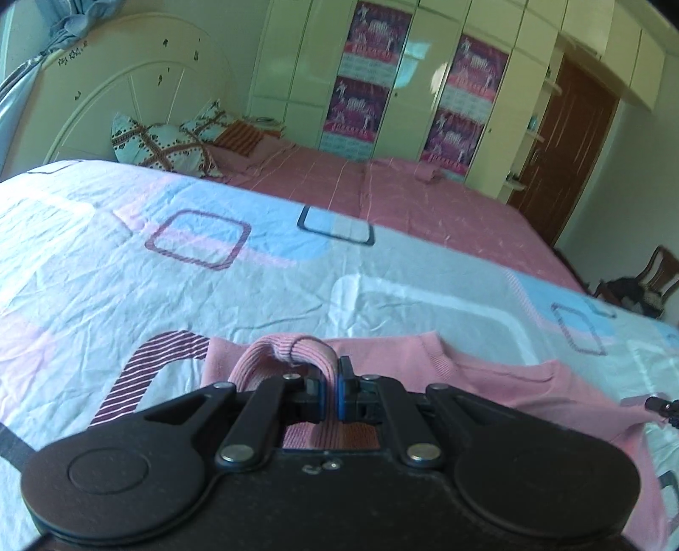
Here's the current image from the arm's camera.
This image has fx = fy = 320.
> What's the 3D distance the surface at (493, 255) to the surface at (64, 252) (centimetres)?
119.3 cm
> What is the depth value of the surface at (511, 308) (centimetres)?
38.5 cm
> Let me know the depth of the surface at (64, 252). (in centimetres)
25.1 cm
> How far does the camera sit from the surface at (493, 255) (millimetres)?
1050 mm
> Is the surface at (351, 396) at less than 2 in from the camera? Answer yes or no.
no
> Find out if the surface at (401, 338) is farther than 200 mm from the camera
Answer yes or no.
yes
